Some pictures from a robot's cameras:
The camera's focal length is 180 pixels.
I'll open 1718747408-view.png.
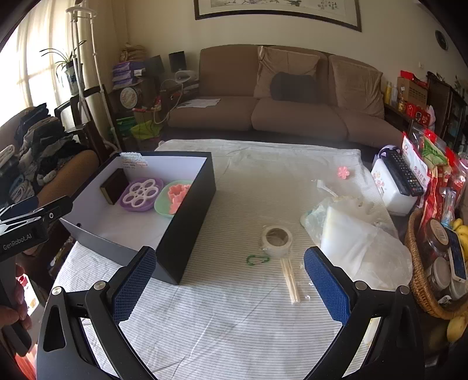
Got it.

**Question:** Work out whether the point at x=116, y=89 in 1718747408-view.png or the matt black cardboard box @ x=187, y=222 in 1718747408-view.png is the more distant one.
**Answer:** the point at x=116, y=89 in 1718747408-view.png

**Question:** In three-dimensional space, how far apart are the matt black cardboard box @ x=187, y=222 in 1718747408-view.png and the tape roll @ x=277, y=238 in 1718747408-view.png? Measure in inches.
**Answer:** about 6.9 inches

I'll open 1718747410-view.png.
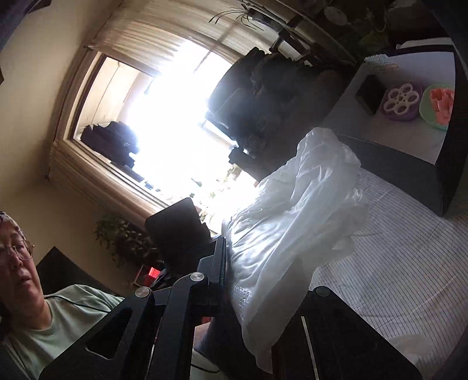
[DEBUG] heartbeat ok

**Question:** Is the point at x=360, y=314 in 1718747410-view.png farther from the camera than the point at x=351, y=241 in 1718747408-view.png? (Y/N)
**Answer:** N

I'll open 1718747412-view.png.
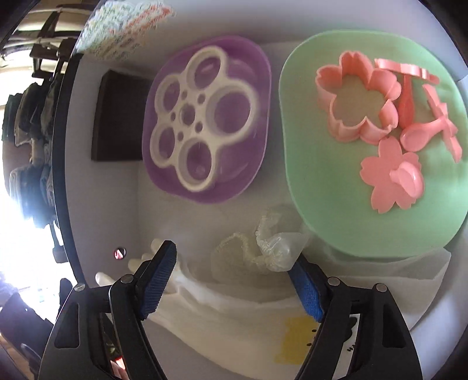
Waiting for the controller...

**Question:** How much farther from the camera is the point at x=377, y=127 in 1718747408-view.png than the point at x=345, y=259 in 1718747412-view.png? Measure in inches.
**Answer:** 32.4 inches

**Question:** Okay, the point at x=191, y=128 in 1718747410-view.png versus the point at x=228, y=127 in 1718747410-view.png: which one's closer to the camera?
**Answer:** the point at x=228, y=127 in 1718747410-view.png

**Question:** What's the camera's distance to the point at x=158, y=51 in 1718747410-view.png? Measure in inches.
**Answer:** about 48.1 inches

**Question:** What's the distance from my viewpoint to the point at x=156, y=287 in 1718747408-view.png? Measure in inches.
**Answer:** about 11.5 inches

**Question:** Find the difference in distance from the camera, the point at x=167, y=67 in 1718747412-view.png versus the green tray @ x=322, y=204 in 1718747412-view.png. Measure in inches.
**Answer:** about 1.6 inches

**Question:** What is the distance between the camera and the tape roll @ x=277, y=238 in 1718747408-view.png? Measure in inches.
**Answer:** about 13.4 inches

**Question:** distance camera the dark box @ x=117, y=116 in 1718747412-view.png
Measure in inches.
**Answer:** about 5.5 inches

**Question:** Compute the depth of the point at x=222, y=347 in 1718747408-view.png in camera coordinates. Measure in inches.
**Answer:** about 8.2 inches

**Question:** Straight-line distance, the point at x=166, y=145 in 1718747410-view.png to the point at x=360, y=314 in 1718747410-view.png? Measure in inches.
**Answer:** about 134.9 inches

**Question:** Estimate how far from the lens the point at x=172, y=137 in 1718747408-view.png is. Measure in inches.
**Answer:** about 49.2 inches

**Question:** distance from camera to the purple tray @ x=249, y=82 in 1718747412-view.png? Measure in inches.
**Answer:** about 3.6 inches

